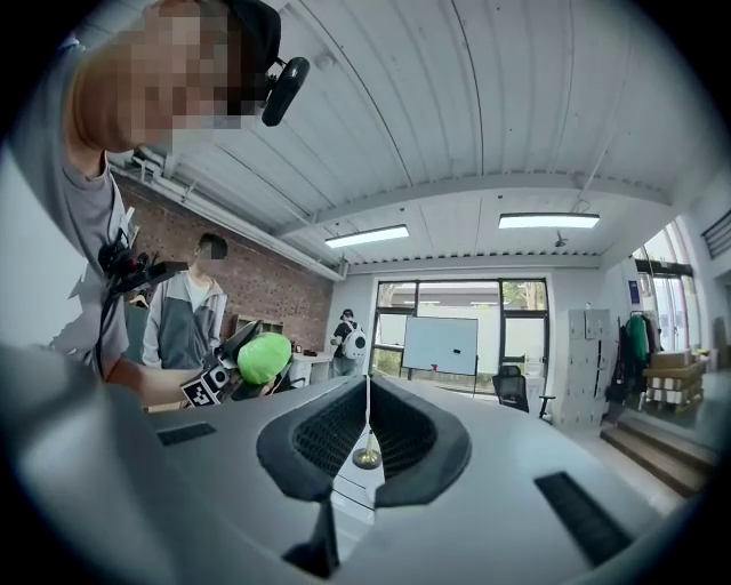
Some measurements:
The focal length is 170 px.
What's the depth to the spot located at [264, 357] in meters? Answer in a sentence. Its depth is about 0.24 m.
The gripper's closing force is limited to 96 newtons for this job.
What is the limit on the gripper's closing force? The closing force is limited to 96 newtons.
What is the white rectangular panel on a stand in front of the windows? A whiteboard
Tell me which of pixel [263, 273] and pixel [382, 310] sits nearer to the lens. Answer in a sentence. That would be pixel [263, 273].
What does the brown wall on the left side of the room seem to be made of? Brick
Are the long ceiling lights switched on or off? The ceiling lights are switched on.
